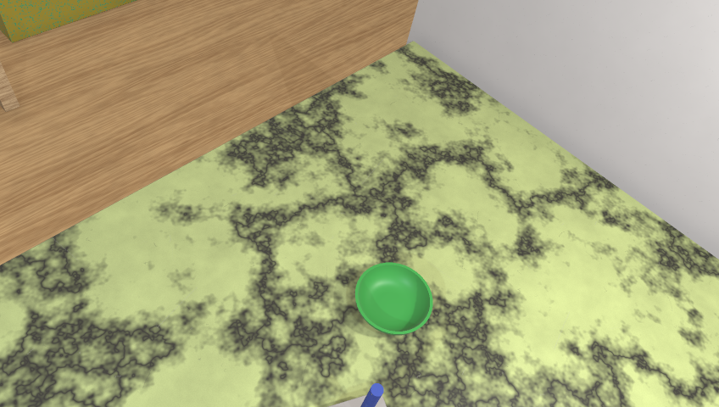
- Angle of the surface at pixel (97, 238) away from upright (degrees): 90°
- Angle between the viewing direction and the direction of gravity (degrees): 38°
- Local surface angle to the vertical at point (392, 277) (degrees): 46°
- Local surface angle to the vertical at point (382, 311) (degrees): 90°
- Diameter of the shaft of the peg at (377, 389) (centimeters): 1.1 centimeters
